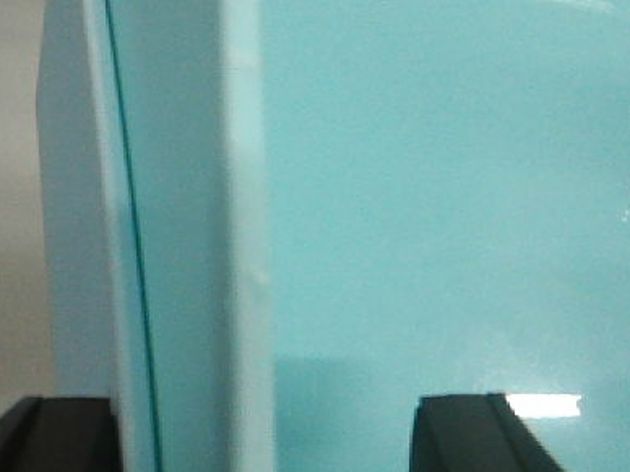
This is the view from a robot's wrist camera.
**Question:** What is the distance between the camera and the spot at pixel (447, 323) in centimeters? Reply in plain English.
**Answer:** Seen from the camera, the spot at pixel (447, 323) lies at a depth of 19.3 cm.

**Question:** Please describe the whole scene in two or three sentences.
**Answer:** A smooth, pale turquoise surface fills most of the view, with a lighter vertical edge and a thin dark line towards the left. Two dark gripper fingers enter from the bottom, and a bright white reflection appears near the one on the right. A plain beige-grey area is visible along the far left.

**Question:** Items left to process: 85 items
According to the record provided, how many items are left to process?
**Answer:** 85 items

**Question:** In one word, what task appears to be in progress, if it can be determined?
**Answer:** Unclear

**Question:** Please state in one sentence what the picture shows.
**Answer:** The picture shows a close, blurry view of smooth, pale blue-green surfaces with a raised vertical edge on the left and two dark gripper fingers at the bottom.

**Question:** Distance of the spot at pixel (380, 433) from the lens in centimeters? Reply in plain English.
**Answer:** The distance from the camera to the spot at pixel (380, 433) is 18.1 cm.

**Question:** What depth does the camera see the point @ (487, 148) at in centimeters? Reply in plain English.
**Answer:** The camera sees the point @ (487, 148) at a depth of 21.2 cm.

